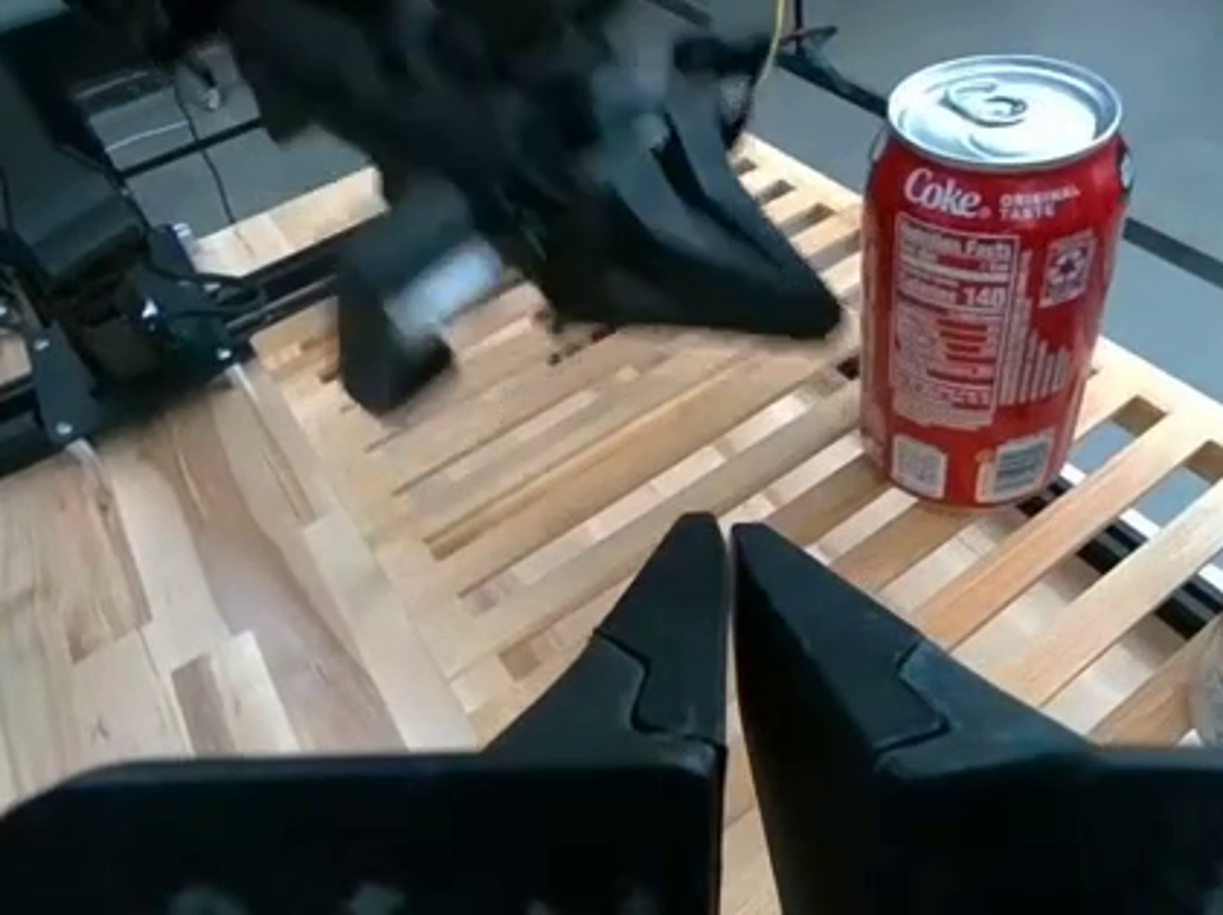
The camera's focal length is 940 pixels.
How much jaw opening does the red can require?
about 64mm
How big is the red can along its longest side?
about 131mm
